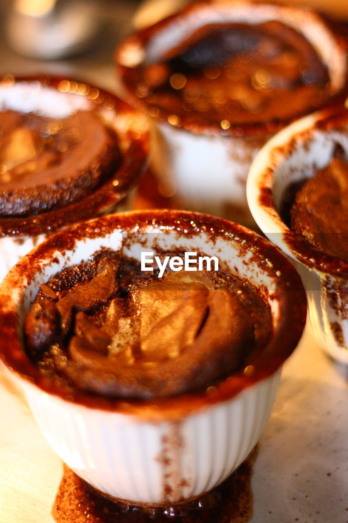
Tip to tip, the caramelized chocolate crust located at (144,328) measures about 7.2 cm.
